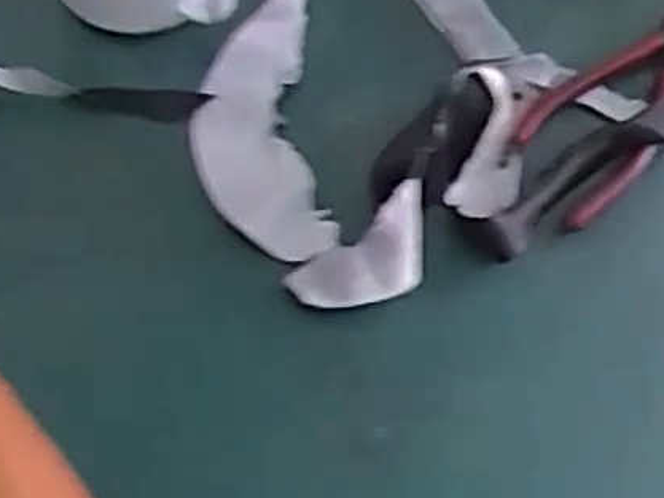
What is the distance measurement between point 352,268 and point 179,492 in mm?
108

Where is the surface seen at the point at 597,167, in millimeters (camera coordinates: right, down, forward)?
(116, -36, 461)

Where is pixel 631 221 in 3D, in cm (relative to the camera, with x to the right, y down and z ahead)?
(12.6, -1.2, 44.7)

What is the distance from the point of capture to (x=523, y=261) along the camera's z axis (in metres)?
0.44

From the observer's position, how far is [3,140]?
1.588ft

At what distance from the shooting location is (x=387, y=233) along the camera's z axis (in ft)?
1.38

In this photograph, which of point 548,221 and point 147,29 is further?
point 147,29

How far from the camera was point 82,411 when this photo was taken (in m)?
0.40

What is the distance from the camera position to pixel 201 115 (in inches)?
18.71

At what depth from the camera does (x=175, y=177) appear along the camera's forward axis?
1.533 ft

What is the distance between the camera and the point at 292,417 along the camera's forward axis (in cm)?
40.8

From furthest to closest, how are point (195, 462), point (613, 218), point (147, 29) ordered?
point (147, 29) → point (613, 218) → point (195, 462)

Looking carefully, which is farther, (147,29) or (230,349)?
(147,29)

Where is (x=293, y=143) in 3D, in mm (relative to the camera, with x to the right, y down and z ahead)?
(-17, -47, 469)

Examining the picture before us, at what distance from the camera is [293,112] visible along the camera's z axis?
48.0 centimetres

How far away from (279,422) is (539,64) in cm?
20.2

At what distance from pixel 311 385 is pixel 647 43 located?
0.23 metres

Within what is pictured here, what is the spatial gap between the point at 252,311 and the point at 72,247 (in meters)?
0.09

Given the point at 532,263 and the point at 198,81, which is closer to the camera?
the point at 532,263

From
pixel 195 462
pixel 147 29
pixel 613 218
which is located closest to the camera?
pixel 195 462

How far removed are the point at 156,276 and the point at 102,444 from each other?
0.08 metres

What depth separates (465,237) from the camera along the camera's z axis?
440mm

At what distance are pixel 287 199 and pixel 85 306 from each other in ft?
0.32
